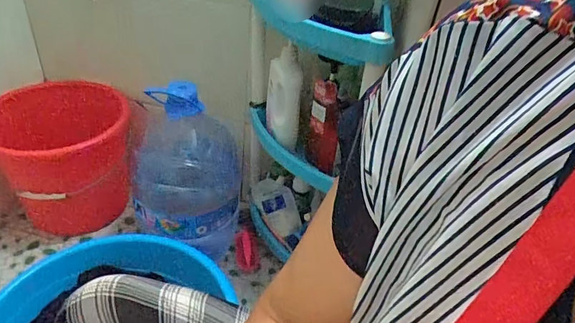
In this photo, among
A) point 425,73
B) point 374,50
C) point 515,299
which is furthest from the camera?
point 374,50

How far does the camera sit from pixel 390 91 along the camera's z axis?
0.230m

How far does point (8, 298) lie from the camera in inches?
29.10

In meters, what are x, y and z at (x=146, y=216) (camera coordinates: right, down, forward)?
(-0.314, 0.124, 0.923)

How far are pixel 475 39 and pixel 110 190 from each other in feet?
3.265

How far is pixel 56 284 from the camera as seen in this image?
78.9 centimetres

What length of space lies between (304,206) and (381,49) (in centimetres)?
53.2

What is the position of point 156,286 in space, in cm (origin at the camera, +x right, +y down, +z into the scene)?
(-14.5, 13.9, 45.9)

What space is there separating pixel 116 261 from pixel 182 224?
0.149m

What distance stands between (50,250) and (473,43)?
1102 millimetres

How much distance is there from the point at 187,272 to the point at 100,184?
320mm

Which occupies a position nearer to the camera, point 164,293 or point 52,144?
point 164,293

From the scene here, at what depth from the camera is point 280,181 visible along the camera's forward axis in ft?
3.599

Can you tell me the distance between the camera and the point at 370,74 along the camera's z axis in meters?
0.655

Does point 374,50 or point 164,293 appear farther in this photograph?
point 374,50

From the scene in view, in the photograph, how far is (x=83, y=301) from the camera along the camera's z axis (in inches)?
16.61

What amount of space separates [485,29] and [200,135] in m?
0.701

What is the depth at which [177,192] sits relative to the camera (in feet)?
3.008

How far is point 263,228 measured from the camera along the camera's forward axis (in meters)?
1.048

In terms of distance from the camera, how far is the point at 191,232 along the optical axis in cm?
90.8

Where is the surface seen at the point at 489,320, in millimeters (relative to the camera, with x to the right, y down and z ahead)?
(88, 69, 180)

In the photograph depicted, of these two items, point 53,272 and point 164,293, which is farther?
point 53,272

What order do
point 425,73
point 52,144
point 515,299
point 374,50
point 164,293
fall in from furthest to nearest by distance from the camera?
1. point 52,144
2. point 374,50
3. point 164,293
4. point 425,73
5. point 515,299
